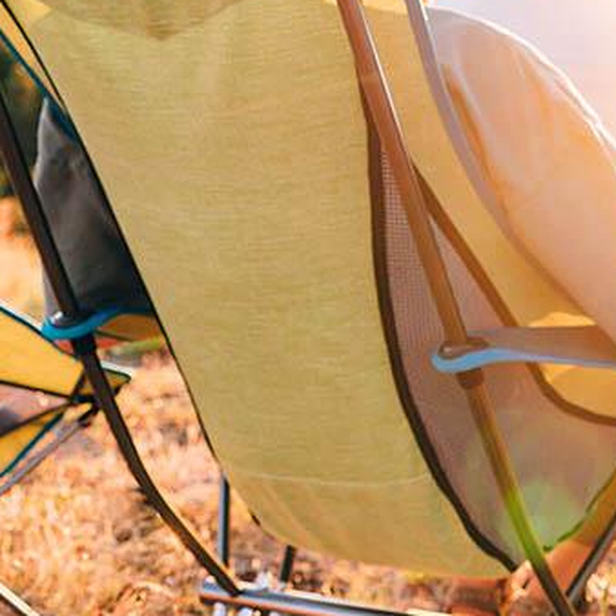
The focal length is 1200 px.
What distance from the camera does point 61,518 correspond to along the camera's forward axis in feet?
9.93

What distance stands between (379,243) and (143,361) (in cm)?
353

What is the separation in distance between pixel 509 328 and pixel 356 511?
37 cm

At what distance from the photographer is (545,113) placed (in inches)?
55.4

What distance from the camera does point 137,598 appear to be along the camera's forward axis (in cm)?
256

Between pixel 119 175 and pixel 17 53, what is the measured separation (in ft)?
0.98

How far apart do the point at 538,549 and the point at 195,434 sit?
92.6 inches

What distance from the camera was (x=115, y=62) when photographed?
142 cm

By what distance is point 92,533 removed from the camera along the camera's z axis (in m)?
2.97

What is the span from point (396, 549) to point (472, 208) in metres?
0.54

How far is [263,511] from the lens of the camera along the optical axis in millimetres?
1823

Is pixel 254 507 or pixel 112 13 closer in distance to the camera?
pixel 112 13

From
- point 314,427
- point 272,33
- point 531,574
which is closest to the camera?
point 272,33

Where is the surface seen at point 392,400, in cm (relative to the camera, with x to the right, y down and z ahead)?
(11, 12, 151)

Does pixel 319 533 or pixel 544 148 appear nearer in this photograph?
pixel 544 148

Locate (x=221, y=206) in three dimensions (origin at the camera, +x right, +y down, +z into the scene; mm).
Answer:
(-104, -122, 1456)

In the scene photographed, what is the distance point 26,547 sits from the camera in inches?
113

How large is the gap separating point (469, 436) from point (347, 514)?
223 mm

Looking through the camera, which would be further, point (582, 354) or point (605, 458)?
point (605, 458)

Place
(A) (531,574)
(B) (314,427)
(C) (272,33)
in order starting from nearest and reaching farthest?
(C) (272,33), (B) (314,427), (A) (531,574)

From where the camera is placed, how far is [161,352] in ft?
16.5

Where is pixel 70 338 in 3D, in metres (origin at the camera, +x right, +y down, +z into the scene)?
(-0.34, 0.04, 1.73)

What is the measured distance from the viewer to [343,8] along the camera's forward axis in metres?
1.18
